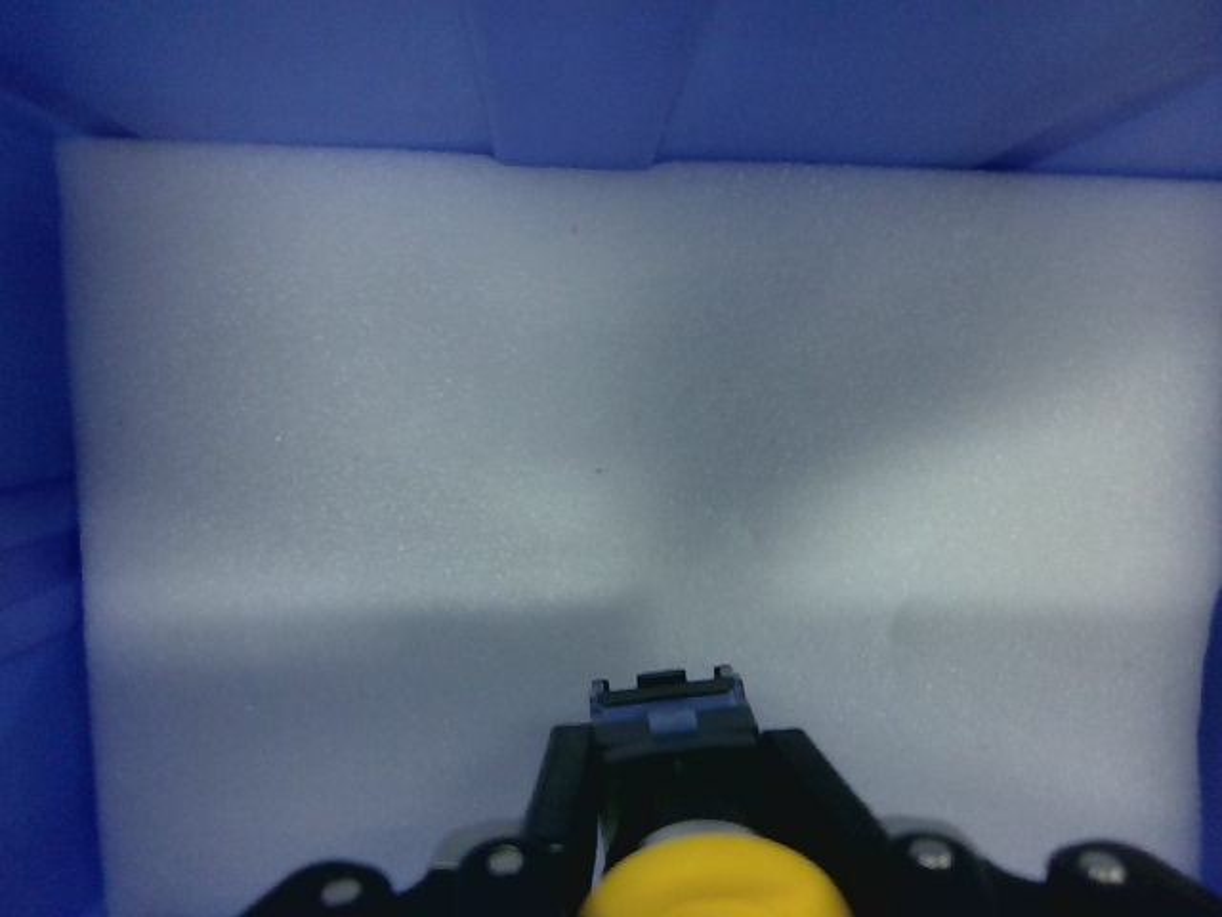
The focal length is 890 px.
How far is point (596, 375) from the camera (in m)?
0.20
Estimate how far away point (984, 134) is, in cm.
17.3
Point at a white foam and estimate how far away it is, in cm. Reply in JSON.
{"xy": [455, 438], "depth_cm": 19.6}
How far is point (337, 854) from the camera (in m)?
0.20
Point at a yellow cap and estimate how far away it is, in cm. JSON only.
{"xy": [707, 874], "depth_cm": 10.9}
